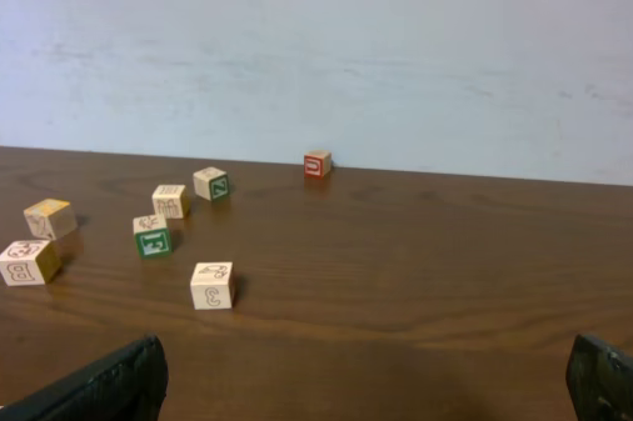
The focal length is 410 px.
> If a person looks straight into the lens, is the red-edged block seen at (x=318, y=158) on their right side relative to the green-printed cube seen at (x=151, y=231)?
No
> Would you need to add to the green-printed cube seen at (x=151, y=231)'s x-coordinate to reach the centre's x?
Yes
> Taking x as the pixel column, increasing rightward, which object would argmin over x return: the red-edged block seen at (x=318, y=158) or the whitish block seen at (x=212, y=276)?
The whitish block
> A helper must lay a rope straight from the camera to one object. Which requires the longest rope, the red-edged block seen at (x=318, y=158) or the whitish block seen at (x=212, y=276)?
The red-edged block
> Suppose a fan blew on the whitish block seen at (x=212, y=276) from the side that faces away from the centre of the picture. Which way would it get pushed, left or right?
Right
